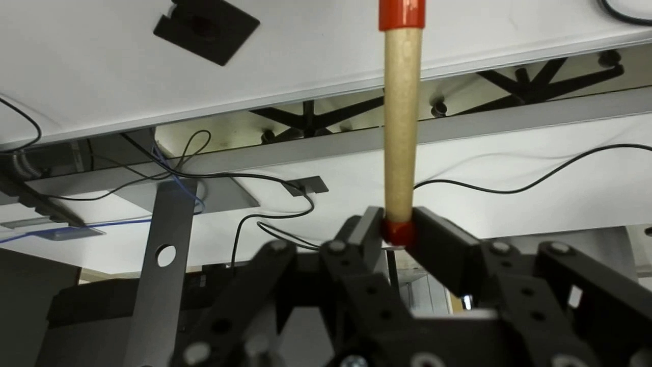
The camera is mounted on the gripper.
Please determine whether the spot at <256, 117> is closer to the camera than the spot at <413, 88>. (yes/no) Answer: no
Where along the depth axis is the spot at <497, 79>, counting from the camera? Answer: Its depth is about 1.419 m.
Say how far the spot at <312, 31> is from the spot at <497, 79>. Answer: Best guess: 1.256 m.
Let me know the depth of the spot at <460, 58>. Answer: Roughly 0.422 m.
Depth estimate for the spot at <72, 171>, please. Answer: 0.708 m, roughly.
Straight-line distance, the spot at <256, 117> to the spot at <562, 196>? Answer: Roughly 1.235 m in a straight line.
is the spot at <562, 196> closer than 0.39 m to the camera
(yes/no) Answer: no
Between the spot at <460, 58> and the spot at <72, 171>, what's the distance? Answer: Straight line: 0.704 m.
